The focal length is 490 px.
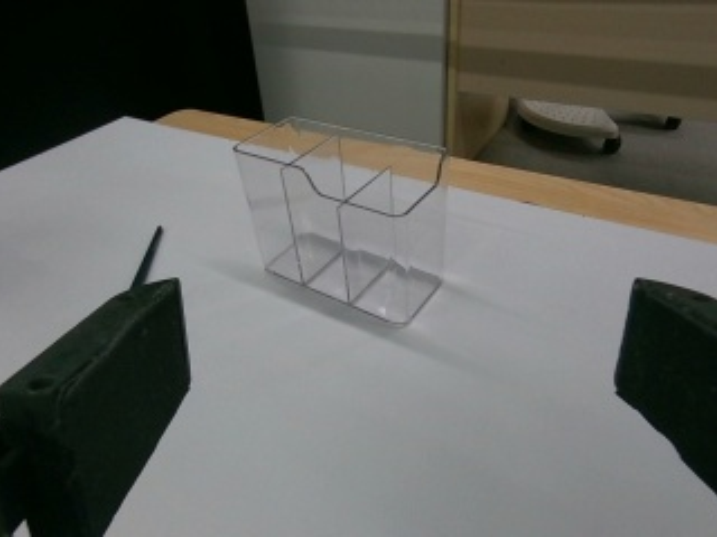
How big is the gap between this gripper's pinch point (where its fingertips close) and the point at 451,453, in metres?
0.161

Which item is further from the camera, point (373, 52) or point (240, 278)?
point (373, 52)

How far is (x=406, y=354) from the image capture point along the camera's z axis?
0.975 ft

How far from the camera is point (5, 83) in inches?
42.74

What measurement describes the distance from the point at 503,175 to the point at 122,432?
485mm

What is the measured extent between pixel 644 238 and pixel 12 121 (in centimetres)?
130.5

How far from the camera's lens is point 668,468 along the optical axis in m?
0.228

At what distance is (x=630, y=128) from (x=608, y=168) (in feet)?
1.219

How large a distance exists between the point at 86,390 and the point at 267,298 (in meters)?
0.288

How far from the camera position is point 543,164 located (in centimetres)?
171.7

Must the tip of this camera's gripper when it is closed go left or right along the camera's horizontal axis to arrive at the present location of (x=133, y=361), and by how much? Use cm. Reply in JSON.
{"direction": "left", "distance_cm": 4.2}

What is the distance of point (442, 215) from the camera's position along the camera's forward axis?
0.993ft

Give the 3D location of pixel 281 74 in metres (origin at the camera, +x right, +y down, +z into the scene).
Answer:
(-0.273, -0.688, 1.722)

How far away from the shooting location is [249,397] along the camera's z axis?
0.280m

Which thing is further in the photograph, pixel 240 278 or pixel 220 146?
pixel 220 146

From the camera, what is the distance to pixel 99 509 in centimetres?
6.4

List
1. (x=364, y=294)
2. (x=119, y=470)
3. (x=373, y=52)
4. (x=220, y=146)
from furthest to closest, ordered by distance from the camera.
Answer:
(x=373, y=52) → (x=220, y=146) → (x=364, y=294) → (x=119, y=470)

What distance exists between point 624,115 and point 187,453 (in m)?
2.212

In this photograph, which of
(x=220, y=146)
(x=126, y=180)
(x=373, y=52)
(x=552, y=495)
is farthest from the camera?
(x=373, y=52)

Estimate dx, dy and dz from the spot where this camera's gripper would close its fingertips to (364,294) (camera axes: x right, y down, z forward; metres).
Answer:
(-0.005, 0.010, 0.205)

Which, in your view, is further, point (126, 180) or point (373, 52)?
point (373, 52)

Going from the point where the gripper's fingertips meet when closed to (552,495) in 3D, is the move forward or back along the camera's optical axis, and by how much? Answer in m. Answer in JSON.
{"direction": "forward", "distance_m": 0.111}

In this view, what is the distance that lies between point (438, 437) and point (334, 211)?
0.452 feet

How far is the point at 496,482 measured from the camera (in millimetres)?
230

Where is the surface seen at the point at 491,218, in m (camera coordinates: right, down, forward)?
(0.111, -0.042, 0.407)

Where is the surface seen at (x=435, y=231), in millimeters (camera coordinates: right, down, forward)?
(48, -23, 302)

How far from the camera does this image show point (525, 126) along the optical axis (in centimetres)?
198.2
